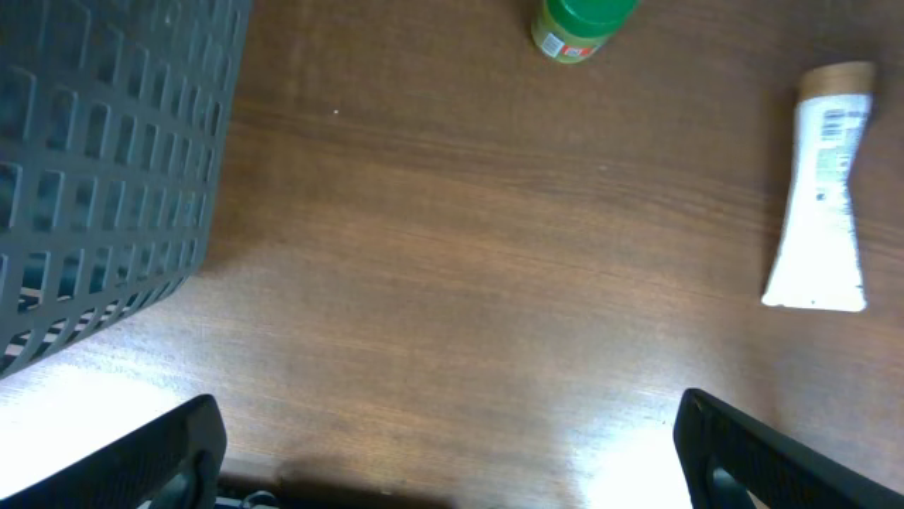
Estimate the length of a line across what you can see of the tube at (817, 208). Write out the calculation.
Real size: about 21.6 cm
Endpoints: (814, 307), (822, 68)
Size in the image = sqrt((822 - 814)^2 + (307 - 68)^2) = 239 px
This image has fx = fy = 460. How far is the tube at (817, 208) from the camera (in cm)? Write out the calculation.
Distance = focal length * real size / size in the image = 460 * 21.6 / 239 = 41.6 cm
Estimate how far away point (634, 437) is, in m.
0.438
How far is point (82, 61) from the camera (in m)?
0.203
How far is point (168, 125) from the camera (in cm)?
29.1
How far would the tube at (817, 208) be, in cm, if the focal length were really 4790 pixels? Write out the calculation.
Distance = focal length * real size / size in the image = 4790 * 21.6 / 239 = 432.9 cm
